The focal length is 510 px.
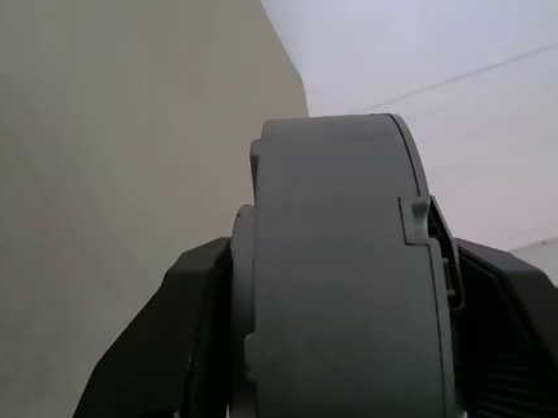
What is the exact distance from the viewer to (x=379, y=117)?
10.1cm

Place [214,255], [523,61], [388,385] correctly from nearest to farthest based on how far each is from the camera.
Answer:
[388,385] → [214,255] → [523,61]

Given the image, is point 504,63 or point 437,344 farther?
point 504,63

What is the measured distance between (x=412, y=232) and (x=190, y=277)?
1.36 inches

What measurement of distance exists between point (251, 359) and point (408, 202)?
0.034 meters

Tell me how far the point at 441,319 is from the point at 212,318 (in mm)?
34

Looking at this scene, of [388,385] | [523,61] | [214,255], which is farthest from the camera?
[523,61]

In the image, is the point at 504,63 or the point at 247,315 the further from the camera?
the point at 504,63

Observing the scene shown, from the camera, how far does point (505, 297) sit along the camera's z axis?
7.2 centimetres

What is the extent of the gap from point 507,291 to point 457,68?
84.6 cm

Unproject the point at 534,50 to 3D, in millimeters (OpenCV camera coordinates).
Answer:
(418, -259, 821)

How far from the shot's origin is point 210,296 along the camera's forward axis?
0.255 feet

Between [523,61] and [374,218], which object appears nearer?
[374,218]

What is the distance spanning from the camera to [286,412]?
0.067 metres

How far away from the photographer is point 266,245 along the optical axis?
0.078 metres

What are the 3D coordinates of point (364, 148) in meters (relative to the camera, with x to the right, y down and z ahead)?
(0.016, -0.011, 0.092)

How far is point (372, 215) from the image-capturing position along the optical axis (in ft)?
0.262

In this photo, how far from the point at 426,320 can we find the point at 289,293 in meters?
0.019

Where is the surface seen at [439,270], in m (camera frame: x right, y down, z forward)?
(0.023, 0.009, 0.073)

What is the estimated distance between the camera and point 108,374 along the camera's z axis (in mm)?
63

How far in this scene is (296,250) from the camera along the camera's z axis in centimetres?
7.7

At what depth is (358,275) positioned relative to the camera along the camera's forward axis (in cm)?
7.4
